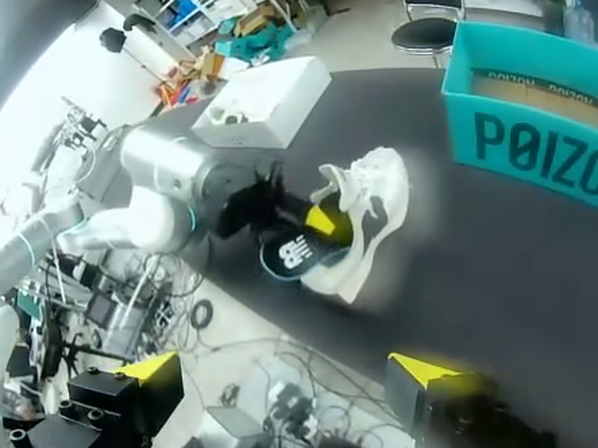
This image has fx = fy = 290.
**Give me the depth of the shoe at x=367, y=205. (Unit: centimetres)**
41.7

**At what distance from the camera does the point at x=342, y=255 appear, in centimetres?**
39.8

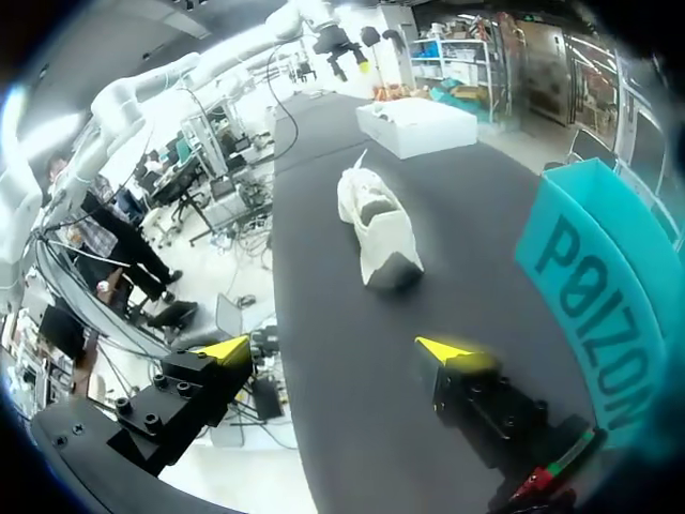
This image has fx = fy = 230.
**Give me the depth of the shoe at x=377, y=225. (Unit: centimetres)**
25.8

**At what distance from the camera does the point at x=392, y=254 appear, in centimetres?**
27.1

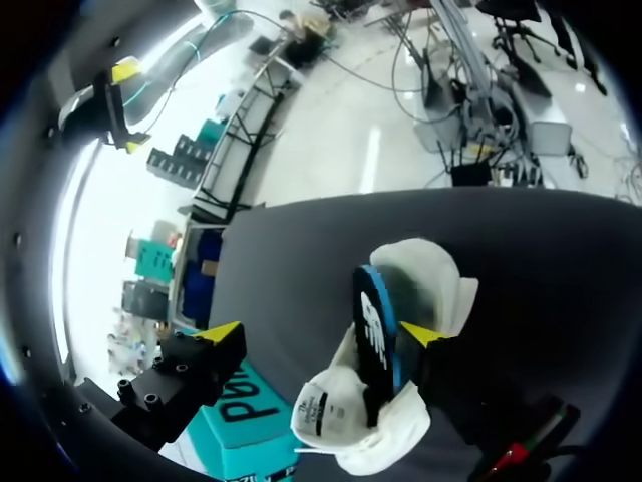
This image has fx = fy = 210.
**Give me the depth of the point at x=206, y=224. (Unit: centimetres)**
219.0

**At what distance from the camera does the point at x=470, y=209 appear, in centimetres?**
19.5

